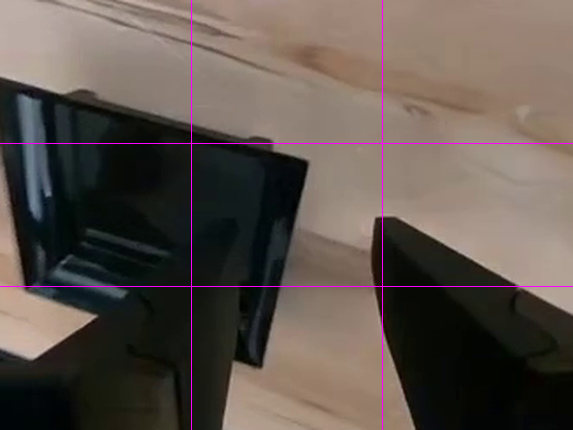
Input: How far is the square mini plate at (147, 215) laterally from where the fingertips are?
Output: 3.5 centimeters to the left
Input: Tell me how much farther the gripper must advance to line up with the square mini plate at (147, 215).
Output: 2.0 centimeters
